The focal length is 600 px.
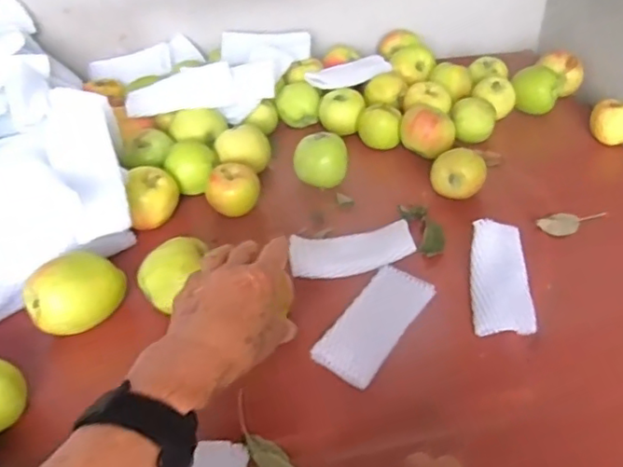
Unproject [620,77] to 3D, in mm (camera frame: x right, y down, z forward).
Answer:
(412, -207, 738)

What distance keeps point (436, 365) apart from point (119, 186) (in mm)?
328

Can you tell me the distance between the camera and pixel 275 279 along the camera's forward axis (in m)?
0.442

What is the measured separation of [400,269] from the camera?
572 millimetres

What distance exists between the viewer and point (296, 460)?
45.2 centimetres

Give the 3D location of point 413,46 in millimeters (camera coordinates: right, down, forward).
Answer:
(147, -266, 824)

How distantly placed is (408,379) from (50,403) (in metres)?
0.290

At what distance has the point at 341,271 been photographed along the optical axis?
571mm

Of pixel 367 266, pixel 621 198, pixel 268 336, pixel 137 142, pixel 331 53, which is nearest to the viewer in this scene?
pixel 268 336

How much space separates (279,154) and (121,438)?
47.7 centimetres

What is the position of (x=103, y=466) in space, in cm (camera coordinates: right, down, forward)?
(-9.5, 10.9, 30.0)

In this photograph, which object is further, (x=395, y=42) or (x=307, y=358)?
(x=395, y=42)

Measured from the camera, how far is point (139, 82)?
0.830 metres

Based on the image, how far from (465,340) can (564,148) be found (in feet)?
1.182

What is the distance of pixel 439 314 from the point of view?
21.05 inches

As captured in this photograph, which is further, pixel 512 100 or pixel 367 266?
pixel 512 100

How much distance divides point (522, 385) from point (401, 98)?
16.91 inches

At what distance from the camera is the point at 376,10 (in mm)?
888

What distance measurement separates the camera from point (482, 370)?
49.0 cm

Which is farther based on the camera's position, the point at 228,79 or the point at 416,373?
the point at 228,79

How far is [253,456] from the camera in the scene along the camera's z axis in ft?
1.502

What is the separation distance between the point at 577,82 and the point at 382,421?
1.873 feet

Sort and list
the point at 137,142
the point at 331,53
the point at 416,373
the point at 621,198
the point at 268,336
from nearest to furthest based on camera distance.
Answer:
1. the point at 268,336
2. the point at 416,373
3. the point at 621,198
4. the point at 137,142
5. the point at 331,53
